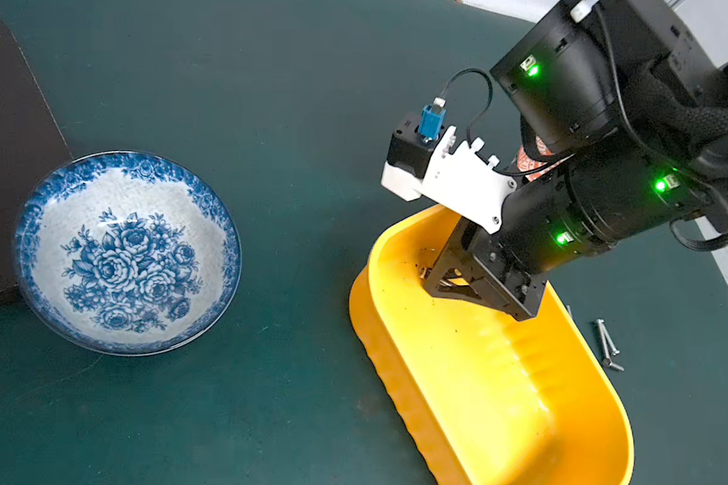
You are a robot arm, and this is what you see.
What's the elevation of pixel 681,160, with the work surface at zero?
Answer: 8.3 inches
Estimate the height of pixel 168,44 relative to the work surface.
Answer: 0.0 inches
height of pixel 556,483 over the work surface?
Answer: 0.6 inches
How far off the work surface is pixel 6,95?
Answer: 0.7 inches
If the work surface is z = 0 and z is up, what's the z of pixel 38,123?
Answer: 0.7 inches
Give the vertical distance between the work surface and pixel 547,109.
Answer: 7.2 inches
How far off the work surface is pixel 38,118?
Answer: 0.7 inches
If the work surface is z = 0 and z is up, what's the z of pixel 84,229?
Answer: 0.9 inches
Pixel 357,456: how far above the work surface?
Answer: 0.0 inches
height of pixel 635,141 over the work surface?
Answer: 7.9 inches
